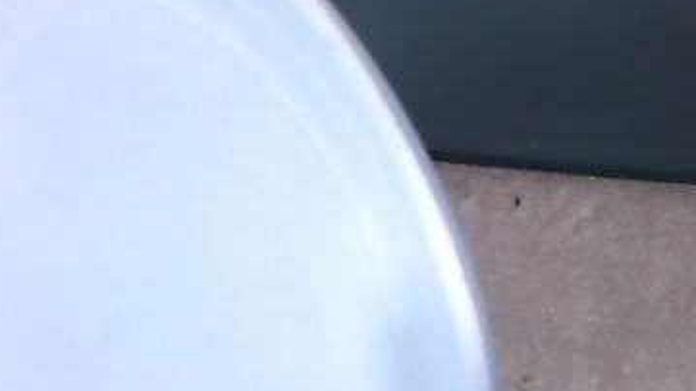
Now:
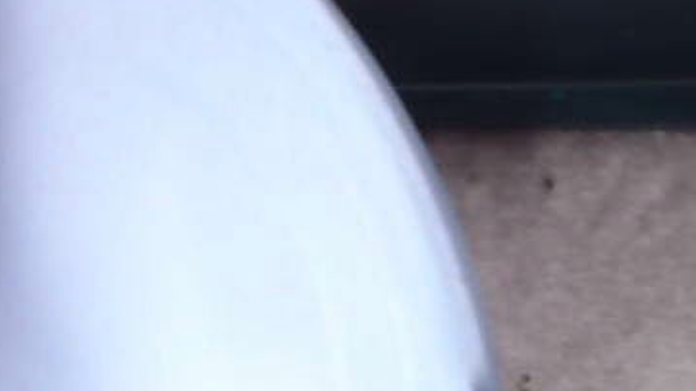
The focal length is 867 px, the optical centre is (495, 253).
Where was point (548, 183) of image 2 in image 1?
[517, 201]
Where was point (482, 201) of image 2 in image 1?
[471, 209]
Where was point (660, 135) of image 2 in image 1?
[592, 178]
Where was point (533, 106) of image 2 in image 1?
[514, 152]
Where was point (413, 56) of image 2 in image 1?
[438, 115]
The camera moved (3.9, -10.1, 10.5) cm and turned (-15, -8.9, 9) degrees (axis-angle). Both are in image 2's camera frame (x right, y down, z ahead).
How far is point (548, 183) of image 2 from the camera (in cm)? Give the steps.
Match in image 1: (517, 201)
Lens distortion: small
Corrected for the turn = (517, 201) rotated by (15, 8.9, -9) degrees = (631, -52)
Parallax in y = -52 - 183 = -235 px
Pixels from centre = -52 - 253 = -305 px
Depth = (focal length * move down - pixels from centre * move ahead) / parallax = (867 * (-10.1) - (-305) * 10.5) / (-235) = (-8756.7 - (-3202.5)) / (-235) = -5554.2 / (-235) = 23.6 cm
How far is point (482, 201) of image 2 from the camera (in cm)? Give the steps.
Match in image 1: (471, 209)
Lens distortion: small
Corrected for the turn = (471, 209) rotated by (15, 8.9, -9) degrees = (583, -34)
Parallax in y = -34 - 201 = -235 px
Pixels from centre = -34 - 253 = -287 px
Depth = (focal length * move down - pixels from centre * move ahead) / parallax = (867 * (-10.1) - (-287) * 10.5) / (-235) = (-8756.7 - (-3013.5)) / (-235) = -5743.2 / (-235) = 24.4 cm
